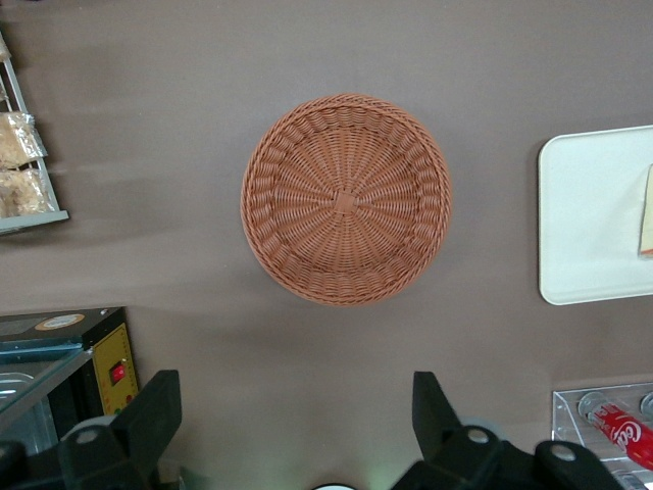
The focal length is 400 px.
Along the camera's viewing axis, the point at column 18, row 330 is 56cm out.
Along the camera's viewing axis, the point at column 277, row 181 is 58cm out.
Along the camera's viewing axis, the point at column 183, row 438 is 68cm out.
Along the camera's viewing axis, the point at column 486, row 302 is 64cm out.
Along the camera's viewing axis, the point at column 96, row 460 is 9cm out.
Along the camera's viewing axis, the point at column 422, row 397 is 13cm out.
